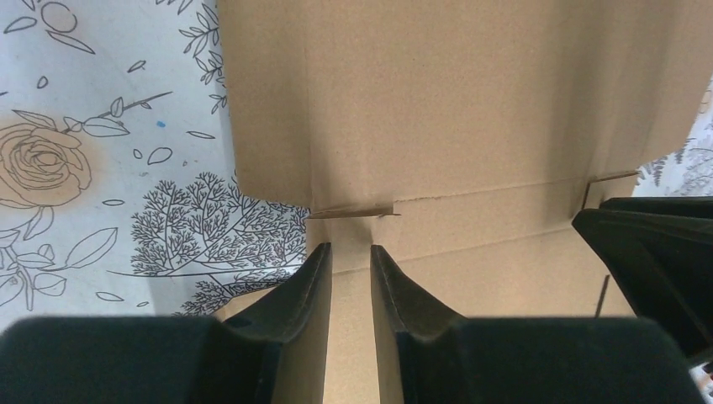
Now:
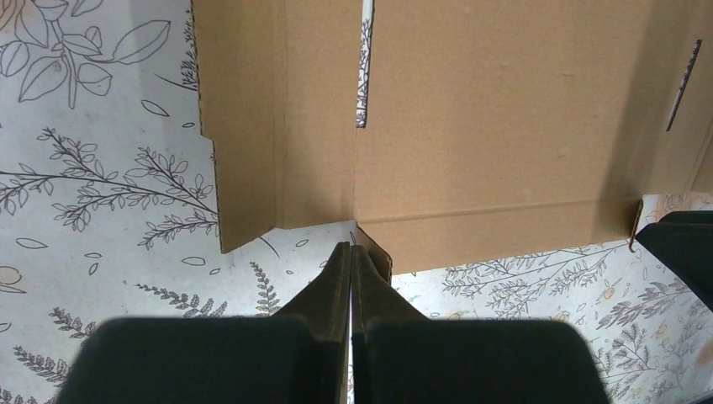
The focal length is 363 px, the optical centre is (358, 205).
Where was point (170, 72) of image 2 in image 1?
[121, 267]
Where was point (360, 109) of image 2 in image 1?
hidden
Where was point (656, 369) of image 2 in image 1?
out of view
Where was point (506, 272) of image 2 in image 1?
hidden
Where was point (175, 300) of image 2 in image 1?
out of view
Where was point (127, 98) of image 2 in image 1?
[82, 293]
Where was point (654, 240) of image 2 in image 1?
moved
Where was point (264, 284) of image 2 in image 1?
out of view
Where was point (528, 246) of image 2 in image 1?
hidden
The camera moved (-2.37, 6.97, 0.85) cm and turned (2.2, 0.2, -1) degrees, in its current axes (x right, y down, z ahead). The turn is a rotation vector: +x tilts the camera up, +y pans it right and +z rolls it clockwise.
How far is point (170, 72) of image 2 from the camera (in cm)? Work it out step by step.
Match in image 1: (121, 267)
Lens distortion: small
Without the rotation = (121, 267) rotated by (-2.2, -0.2, 1) degrees = (116, 277)
Parallax in y = 277 - 72 = 205 px
Pixels from centre = 277 - 205 = 72 px
Depth = (focal length * move down - pixels from centre * move ahead) / parallax = (363 * 6.97 - 72 * 0.85) / 205 = (2530.11 - 61.2) / 205 = 2468.91 / 205 = 12.0 cm
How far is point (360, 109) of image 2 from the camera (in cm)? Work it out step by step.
Match in image 1: hidden, so can't triangulate
Depth ≈ 14.5 cm
